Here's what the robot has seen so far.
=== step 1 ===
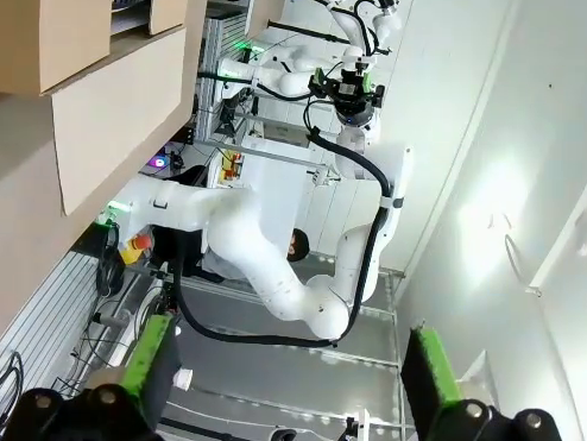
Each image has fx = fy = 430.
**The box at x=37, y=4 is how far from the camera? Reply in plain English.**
Somewhere near 0.25 metres.

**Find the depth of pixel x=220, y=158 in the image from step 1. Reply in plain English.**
Around 2.21 metres.

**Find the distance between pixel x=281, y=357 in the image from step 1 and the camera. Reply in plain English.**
I'd estimate 3.32 metres.

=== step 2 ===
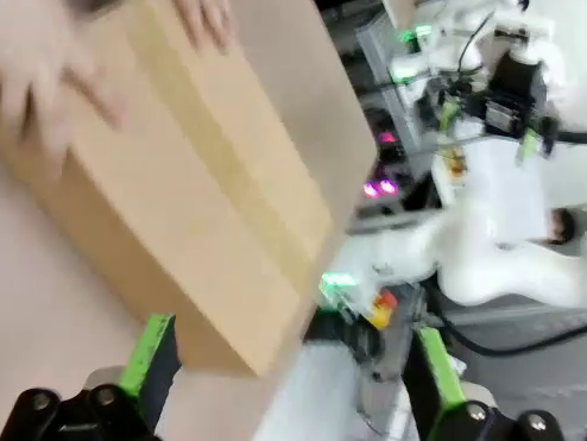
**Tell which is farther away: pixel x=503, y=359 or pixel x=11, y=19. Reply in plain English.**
Pixel x=503, y=359.

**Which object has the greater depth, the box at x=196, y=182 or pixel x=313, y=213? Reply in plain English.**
Pixel x=313, y=213, I'd say.

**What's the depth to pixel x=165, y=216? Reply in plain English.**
About 0.34 metres from the camera.

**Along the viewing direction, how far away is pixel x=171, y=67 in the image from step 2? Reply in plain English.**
That's 0.37 metres.

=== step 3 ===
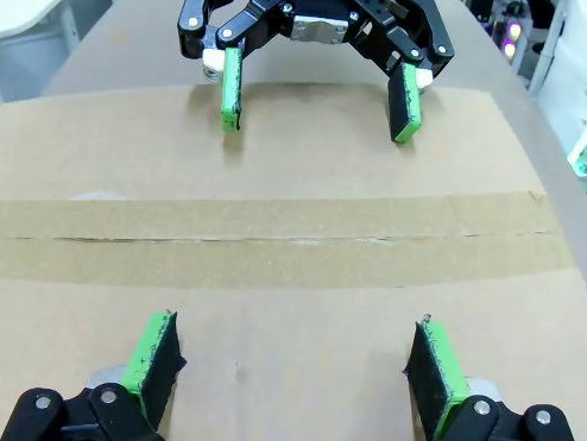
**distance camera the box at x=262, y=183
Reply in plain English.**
0.21 metres, roughly.

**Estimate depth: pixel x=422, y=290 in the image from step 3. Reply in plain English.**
0.17 metres or so.

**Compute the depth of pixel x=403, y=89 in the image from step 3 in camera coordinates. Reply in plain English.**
It's roughly 0.22 metres from the lens.

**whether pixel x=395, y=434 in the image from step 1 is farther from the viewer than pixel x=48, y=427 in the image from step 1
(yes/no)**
Yes.

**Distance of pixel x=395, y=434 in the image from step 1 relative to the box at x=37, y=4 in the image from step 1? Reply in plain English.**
About 3.49 metres, straight-line.

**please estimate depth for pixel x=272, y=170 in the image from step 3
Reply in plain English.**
The camera is 0.21 metres from pixel x=272, y=170 in the image from step 3.

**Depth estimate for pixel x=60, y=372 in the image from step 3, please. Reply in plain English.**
Maybe 0.13 metres.

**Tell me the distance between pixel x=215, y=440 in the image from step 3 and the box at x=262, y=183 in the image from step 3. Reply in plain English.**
Just about 0.12 metres.

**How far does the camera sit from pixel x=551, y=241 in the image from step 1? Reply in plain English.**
2.23 metres, roughly.

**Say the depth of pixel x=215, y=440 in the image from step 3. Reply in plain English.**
Roughly 0.13 metres.

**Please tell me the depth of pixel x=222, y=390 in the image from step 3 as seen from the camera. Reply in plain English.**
It's 0.14 metres away.

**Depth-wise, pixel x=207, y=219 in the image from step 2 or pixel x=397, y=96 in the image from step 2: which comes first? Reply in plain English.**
Pixel x=207, y=219 in the image from step 2 is closest.

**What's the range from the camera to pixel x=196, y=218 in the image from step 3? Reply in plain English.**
Around 0.19 metres.

